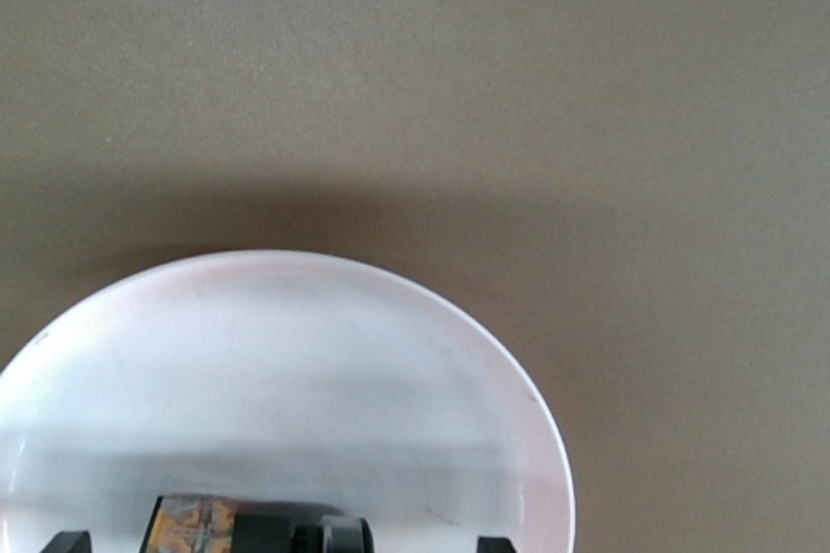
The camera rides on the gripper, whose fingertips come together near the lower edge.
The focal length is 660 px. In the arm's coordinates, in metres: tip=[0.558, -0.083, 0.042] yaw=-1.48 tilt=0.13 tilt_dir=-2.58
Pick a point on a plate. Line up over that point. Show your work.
Plate: pixel (264, 375)
Spot straight below the gripper: (288, 470)
Offset right in the picture: about -0.006 m
Offset up in the picture: about 0.033 m
Picture right, in the arm's axes = (cos(yaw), sin(yaw)) = (cos(-1.48), sin(-1.48)) = (0.091, -0.996)
Picture up, in the arm's axes = (-sin(yaw), cos(yaw)) = (0.996, 0.091)
Move = offset right * picture right + offset up * picture up = -0.006 * (0.091, -0.996) + 0.033 * (0.996, 0.091) = (0.032, 0.009) m
Goal = tip + move = (0.558, -0.083) + (0.032, 0.009) = (0.590, -0.074) m
Length of the move = sqrt(0.032^2 + 0.009^2) = 0.033 m
Lined up before the move (within 0.02 m)? 0.033 >= 0.02, so no
